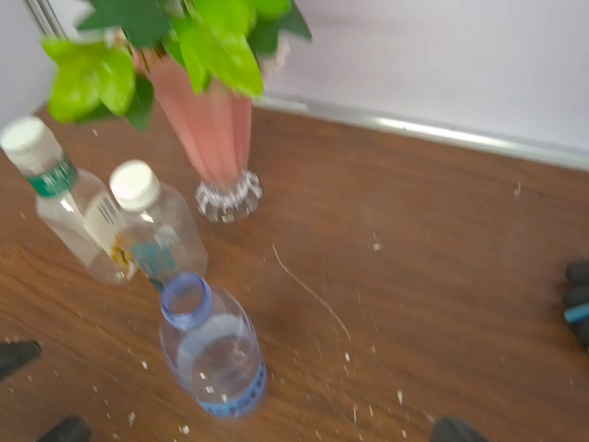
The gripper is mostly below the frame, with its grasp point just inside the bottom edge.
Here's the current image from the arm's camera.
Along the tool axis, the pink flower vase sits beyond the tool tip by 30.5 cm.
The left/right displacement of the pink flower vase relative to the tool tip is 3.7 cm left.
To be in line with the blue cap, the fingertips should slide 3.7 cm left.
